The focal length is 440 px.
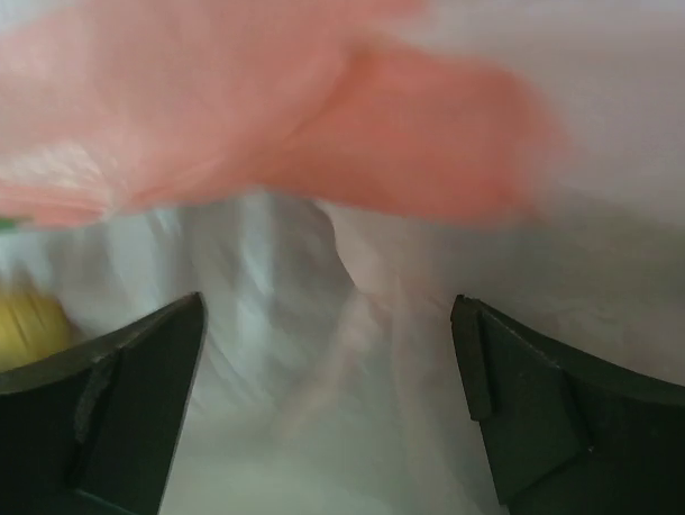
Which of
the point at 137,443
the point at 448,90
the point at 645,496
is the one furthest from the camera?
the point at 448,90

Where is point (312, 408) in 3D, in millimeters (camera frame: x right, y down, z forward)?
(-12, 62, 181)

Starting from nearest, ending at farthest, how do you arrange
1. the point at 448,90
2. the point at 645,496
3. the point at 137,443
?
the point at 645,496, the point at 137,443, the point at 448,90

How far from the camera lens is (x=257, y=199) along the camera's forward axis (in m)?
0.166

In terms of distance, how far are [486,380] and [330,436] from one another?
83mm

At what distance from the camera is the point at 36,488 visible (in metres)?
0.069

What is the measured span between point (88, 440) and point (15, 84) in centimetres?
13.8

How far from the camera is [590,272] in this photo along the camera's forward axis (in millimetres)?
150

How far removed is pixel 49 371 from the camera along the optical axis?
8.1 centimetres

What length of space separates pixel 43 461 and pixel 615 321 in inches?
6.41

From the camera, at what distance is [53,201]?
0.541 ft

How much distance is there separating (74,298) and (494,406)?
16.2 cm

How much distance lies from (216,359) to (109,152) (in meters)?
0.090

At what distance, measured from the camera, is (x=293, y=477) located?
0.614 ft

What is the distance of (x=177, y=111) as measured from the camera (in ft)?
0.523

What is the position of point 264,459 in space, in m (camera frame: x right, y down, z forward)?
(-0.034, 0.087, 0.189)

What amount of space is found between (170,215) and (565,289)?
147mm

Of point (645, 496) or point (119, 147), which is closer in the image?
point (645, 496)

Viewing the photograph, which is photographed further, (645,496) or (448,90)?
(448,90)

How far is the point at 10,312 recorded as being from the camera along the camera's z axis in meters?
0.165

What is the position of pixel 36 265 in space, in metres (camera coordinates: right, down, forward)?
(-0.122, 0.003, 0.173)

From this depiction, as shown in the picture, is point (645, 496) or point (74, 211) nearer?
point (645, 496)

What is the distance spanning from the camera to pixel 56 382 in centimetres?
7.4
